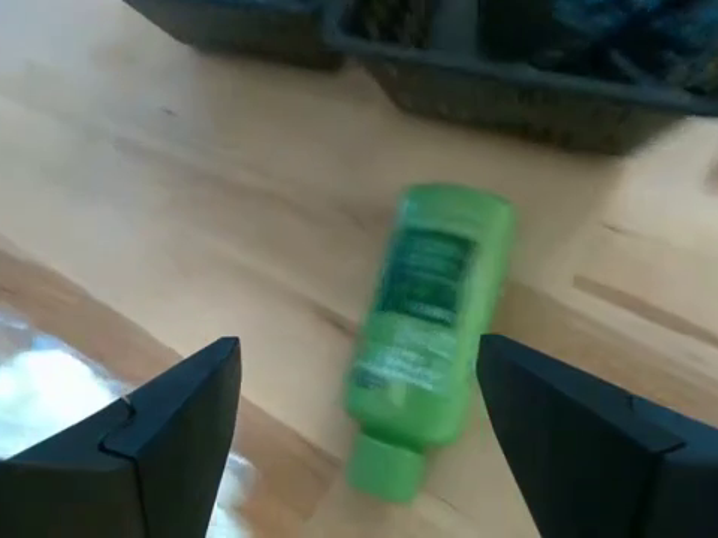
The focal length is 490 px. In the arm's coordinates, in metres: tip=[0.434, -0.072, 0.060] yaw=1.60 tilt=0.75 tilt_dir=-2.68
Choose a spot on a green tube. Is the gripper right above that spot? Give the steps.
Green tube: at (421, 332)
Where the gripper would land: (405, 369)
Gap right in the image ≈ 0.005 m
Gap up in the image ≈ 0.011 m
Image right, in the arm's axes = (cos(yaw), sin(yaw)) = (cos(1.60), sin(1.60)) = (-0.029, 1.000)
Image up, in the arm's axes = (-sin(yaw), cos(yaw)) = (-1.000, -0.029)
Move = gap right × image right + gap up × image up = 0.005 × (-0.029, 1.000) + 0.011 × (-1.000, -0.029) = (-0.011, 0.005) m
Goal = tip + move = (0.434, -0.072) + (-0.011, 0.005) = (0.423, -0.067) m
Distance to move = √((-0.011)² + 0.005²) = 0.012 m
Lined up (within 0.02 m)? 0.012 < 0.02, so yes
